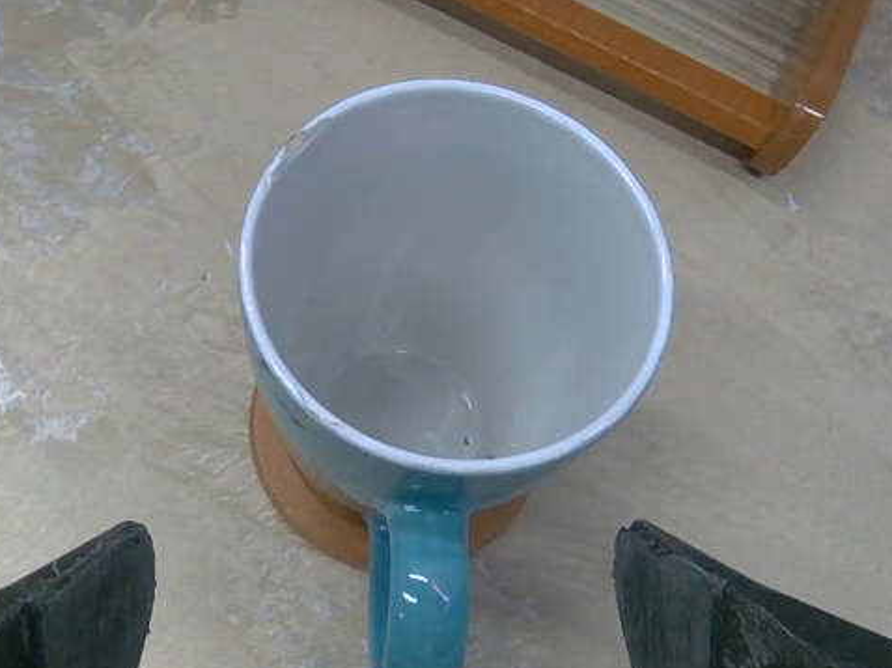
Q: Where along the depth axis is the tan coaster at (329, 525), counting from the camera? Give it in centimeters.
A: 23.7
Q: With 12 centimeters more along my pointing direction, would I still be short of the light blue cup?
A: no
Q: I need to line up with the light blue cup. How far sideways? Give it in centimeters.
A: right 1.8
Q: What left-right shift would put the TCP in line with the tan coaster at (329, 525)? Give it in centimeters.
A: left 1.7
